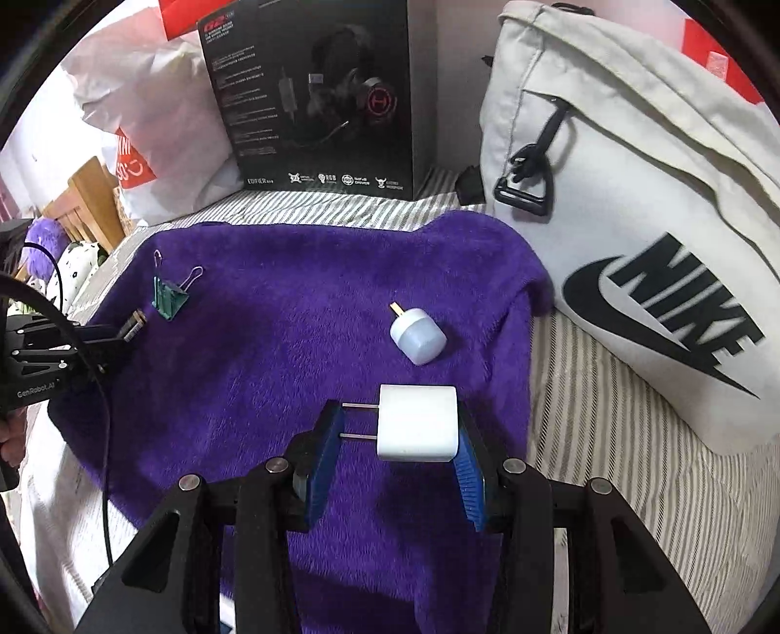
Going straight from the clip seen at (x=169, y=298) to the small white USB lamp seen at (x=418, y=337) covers 19.3 cm.
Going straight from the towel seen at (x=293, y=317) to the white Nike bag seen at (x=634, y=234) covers 20.0 cm.
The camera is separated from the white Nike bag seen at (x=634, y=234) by 10.4 cm.
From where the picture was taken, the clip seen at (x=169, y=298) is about 18.4 cm away.
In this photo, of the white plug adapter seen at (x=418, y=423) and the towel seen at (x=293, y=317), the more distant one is the towel.
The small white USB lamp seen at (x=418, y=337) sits 14.8 cm from the camera.
